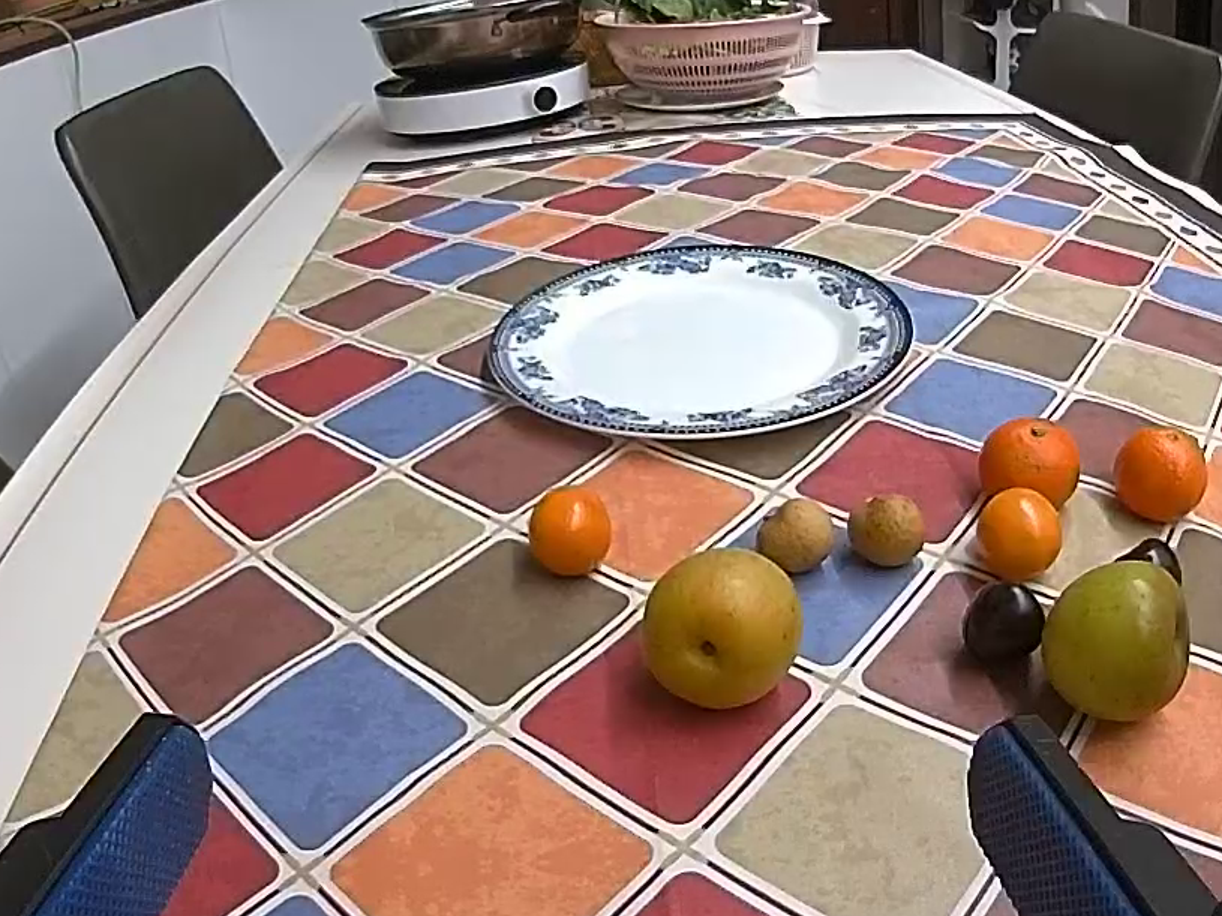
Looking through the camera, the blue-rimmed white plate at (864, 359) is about 43.1 cm away.
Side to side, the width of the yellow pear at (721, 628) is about 4.8 cm.
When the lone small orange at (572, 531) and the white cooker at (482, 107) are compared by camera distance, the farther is the white cooker.
